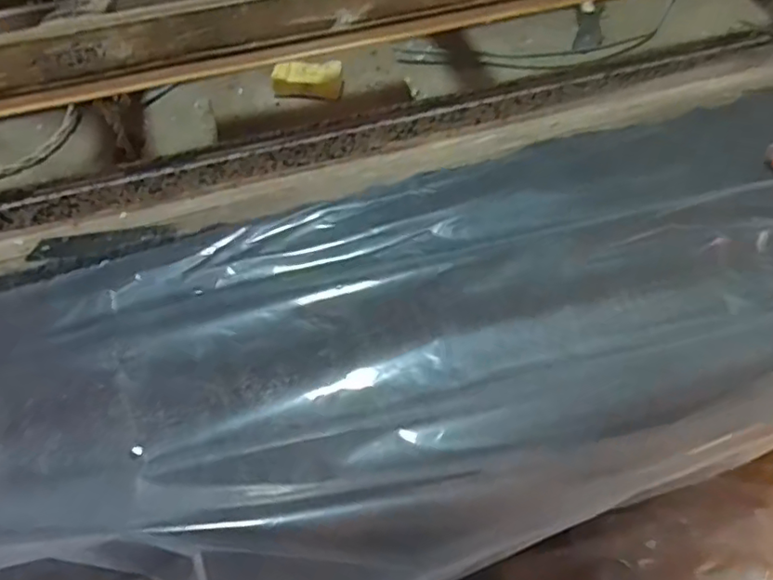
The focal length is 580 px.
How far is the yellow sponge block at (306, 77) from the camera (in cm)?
43.0
